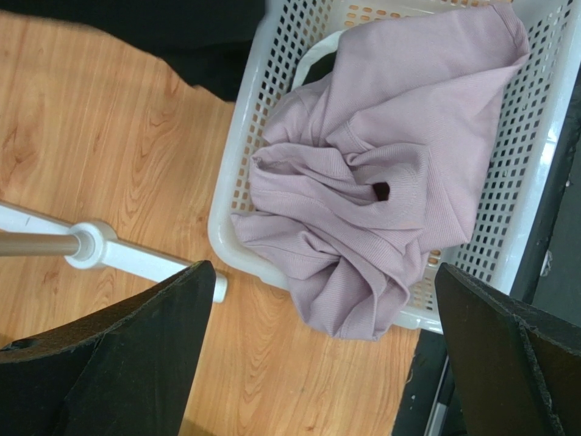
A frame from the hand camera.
Does the end effector need a leftward or rightward shift to align with the white basket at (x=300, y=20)?
(a) left
(b) right
Answer:
a
What's the distance to the white basket from the camera position?
(a) 39.9 cm
(b) 62.3 cm
Answer:
a
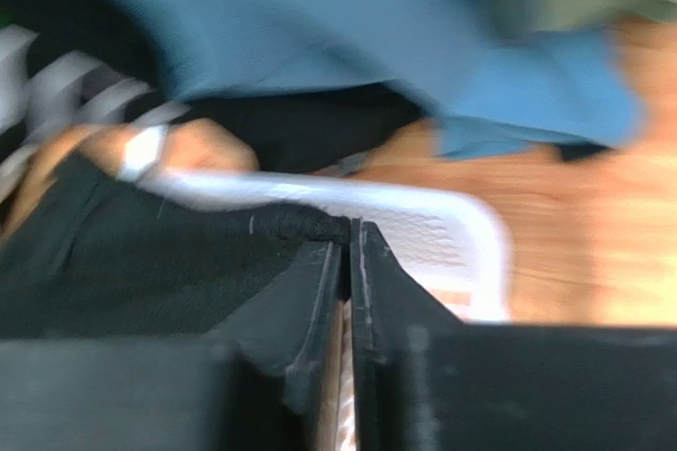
Does the end effector need a leftward or rightward shift to align with the white basket at (x=445, y=231)?
(a) left
(b) right
Answer:
b
What's the distance to the cloth at (x=277, y=3) from the camera position?
(a) 10.0 cm
(b) 27.0 cm
(c) 16.5 cm
Answer:
b
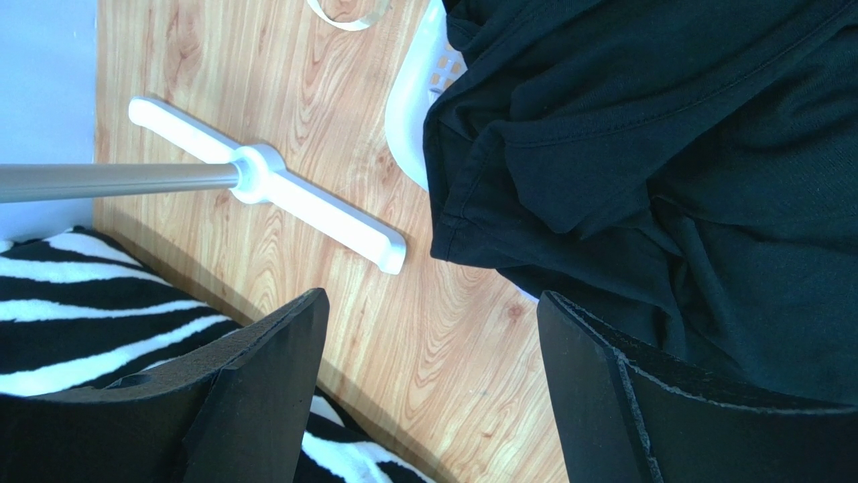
What's the distance to the white basket at (x=433, y=64) from the camera position?
(a) 237.0 cm
(b) 24.5 cm
(c) 52.2 cm
(d) 111.2 cm
Answer:
b
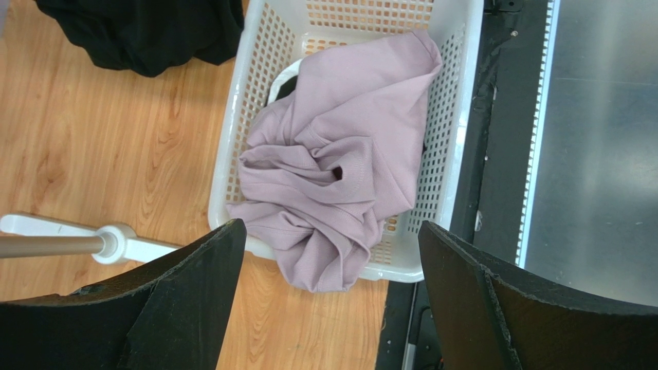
What's the distance to the white basket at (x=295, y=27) from the camera position?
(a) 101.3 cm
(b) 47.2 cm
Answer:
b
